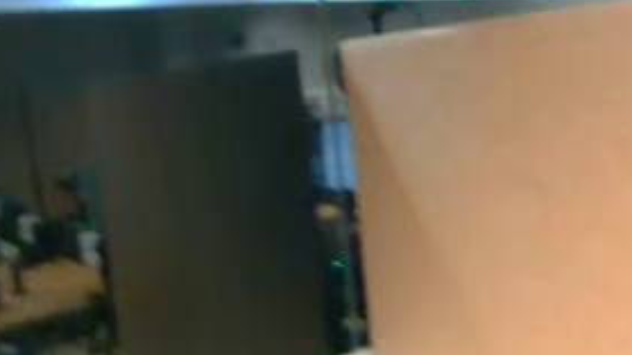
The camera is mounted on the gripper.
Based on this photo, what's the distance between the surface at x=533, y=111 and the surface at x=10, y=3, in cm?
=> 47.7 centimetres.
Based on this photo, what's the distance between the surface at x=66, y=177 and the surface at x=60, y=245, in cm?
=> 6.5 centimetres.
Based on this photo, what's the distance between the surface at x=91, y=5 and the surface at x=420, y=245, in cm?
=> 40.3 centimetres.
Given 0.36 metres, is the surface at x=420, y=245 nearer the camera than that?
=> No.
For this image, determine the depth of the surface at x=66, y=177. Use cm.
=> 71.7 centimetres.
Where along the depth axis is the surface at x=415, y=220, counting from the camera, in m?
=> 0.765 metres.
